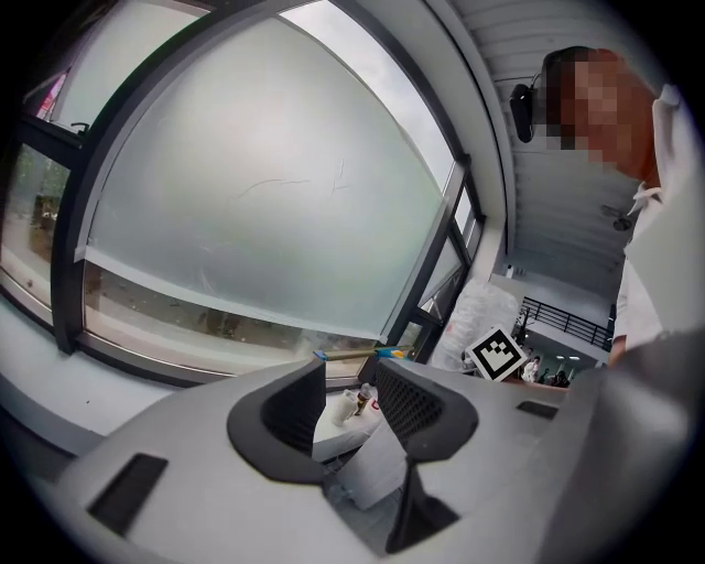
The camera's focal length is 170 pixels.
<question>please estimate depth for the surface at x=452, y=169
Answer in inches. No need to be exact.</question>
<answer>47 inches from the camera.</answer>
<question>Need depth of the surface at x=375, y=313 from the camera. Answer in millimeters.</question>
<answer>Maybe 1053 millimeters.</answer>
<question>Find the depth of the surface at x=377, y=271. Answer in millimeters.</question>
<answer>It's about 955 millimeters away.</answer>
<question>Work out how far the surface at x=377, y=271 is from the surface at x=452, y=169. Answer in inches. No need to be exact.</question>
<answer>Estimated: 49 inches.</answer>
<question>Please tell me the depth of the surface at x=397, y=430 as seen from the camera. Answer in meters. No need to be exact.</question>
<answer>I'd say 0.07 meters.</answer>
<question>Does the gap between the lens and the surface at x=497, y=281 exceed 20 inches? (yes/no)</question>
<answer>yes</answer>
